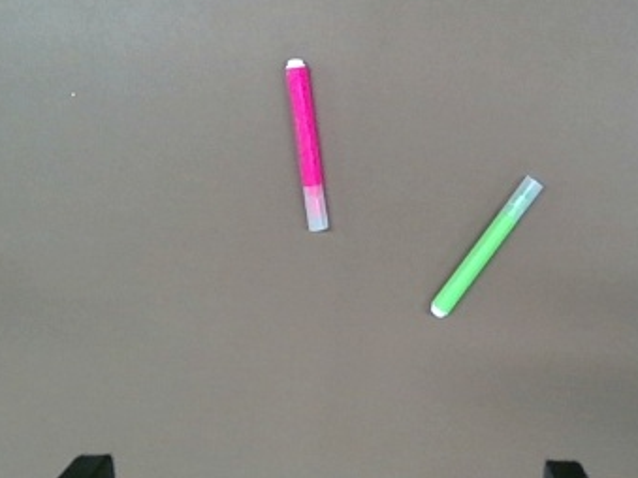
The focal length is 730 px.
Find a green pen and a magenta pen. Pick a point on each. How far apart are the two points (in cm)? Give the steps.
Green pen: at (488, 245), depth ≈ 56.9 cm
Magenta pen: at (307, 145), depth ≈ 56.1 cm
Difference in the image plane ≈ 16.0 cm
Depth difference = 56.9 − 56.1 = 0.8 cm
Distance = √(difference in the image plane² + depth difference²) = √(16.0² + 0.8²) = 16.0 cm
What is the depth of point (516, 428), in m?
0.602
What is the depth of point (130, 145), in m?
0.572
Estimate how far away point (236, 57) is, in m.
0.559
